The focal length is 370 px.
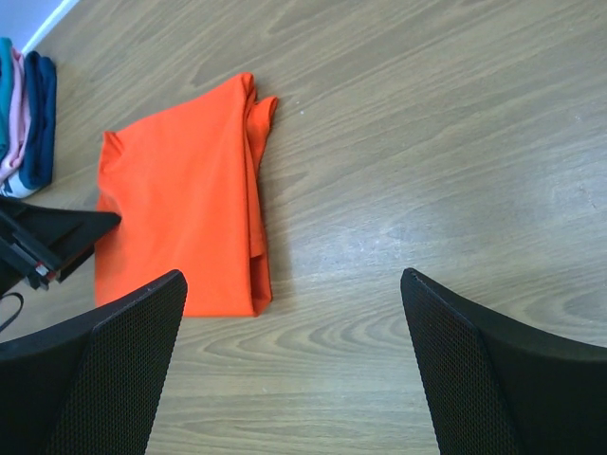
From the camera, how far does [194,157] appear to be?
36.9 centimetres

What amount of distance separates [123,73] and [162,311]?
455 mm

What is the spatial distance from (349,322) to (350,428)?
8.1 centimetres

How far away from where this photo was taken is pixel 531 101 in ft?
0.753

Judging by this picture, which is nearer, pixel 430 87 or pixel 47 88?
pixel 430 87

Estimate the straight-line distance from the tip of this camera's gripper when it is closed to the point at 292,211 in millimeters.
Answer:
176

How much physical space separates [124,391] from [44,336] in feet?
0.088

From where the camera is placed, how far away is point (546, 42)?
0.745ft

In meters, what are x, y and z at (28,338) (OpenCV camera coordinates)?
(-0.063, 0.025, 0.083)

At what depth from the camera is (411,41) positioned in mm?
273

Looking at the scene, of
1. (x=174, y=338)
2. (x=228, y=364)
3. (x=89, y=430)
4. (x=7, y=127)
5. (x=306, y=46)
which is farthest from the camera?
(x=7, y=127)

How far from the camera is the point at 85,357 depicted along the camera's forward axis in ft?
0.270

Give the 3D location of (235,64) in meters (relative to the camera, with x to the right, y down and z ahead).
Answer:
(-0.070, -0.163, 0.368)

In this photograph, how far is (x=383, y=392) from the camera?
27.0cm

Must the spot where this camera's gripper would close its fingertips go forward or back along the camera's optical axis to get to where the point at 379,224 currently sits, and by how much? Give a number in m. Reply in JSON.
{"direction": "forward", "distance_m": 0.130}

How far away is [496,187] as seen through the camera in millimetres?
238

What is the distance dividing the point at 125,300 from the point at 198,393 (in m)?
0.302

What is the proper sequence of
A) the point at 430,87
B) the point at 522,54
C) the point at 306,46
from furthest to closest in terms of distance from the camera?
the point at 306,46 → the point at 430,87 → the point at 522,54

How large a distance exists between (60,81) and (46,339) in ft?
2.088

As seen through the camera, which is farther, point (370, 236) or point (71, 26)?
point (71, 26)

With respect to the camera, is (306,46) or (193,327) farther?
(193,327)

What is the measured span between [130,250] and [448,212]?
315mm

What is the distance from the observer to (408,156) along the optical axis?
270 mm

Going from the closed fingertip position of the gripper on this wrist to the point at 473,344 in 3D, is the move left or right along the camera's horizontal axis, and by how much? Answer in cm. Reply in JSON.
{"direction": "right", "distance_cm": 4.5}

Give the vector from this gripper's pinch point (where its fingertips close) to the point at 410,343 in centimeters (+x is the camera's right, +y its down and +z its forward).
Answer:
(8.0, 6.1, 11.3)

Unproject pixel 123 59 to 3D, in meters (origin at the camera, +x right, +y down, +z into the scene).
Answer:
(-0.235, -0.219, 0.475)

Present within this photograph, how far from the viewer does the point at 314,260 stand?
0.308 m
